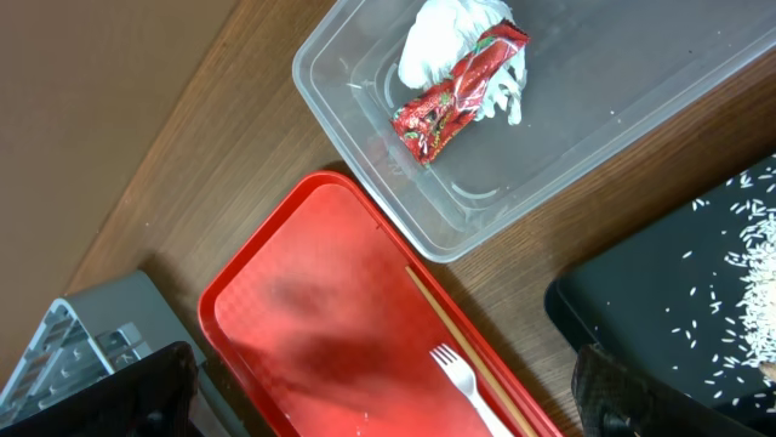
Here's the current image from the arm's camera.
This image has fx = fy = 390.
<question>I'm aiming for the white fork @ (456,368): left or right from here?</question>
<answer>Right.</answer>
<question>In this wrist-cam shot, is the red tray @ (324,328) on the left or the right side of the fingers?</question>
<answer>Left.</answer>
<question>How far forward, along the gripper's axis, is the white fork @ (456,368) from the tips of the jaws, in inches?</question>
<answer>About 8.4 in.</answer>
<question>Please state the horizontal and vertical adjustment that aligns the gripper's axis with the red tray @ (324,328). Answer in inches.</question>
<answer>Left 2.7 in / down 8.9 in.</answer>
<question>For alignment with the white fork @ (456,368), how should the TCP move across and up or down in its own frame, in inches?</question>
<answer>Right 2.7 in / down 8.6 in.</answer>
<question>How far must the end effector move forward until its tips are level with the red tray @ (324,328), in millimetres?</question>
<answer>About 277 mm.</answer>
